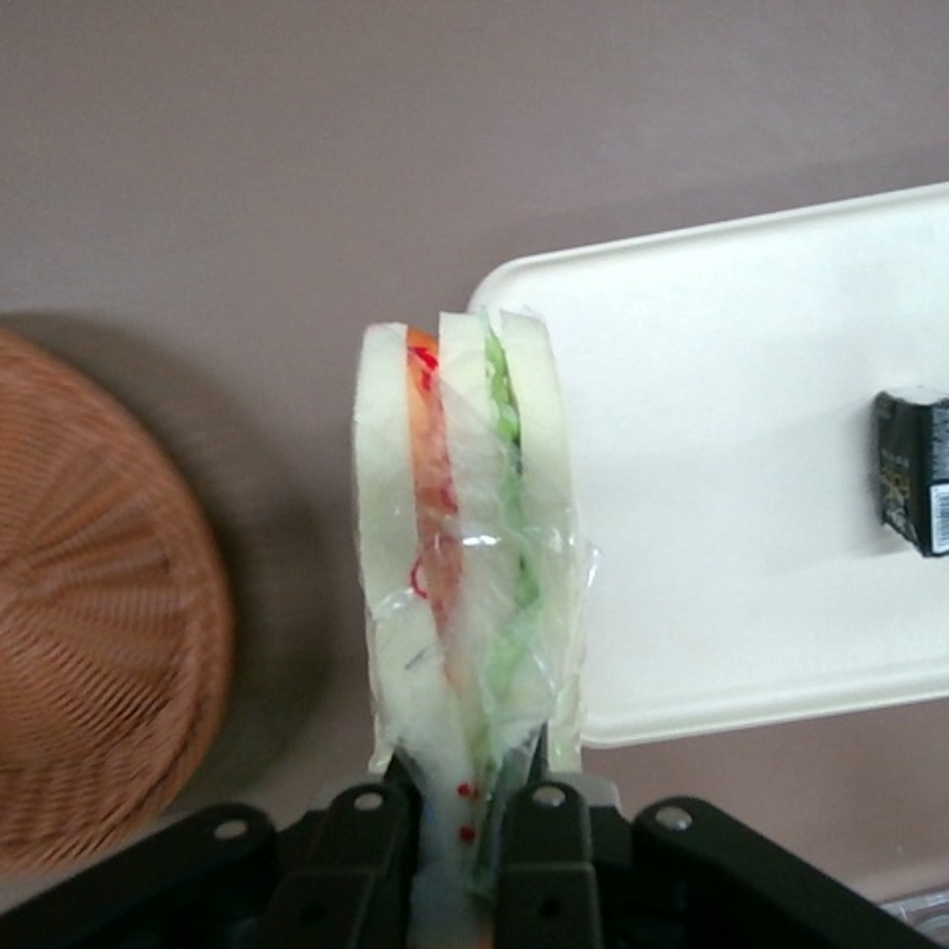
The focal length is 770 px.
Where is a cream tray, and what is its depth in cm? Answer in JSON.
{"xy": [724, 515], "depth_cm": 40.9}
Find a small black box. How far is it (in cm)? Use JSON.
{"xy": [926, 473], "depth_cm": 34.6}
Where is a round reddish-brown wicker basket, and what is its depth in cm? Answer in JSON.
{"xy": [52, 615], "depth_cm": 41.3}
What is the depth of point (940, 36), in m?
0.354
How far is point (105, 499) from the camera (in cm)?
39.7
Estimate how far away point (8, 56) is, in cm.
36.5
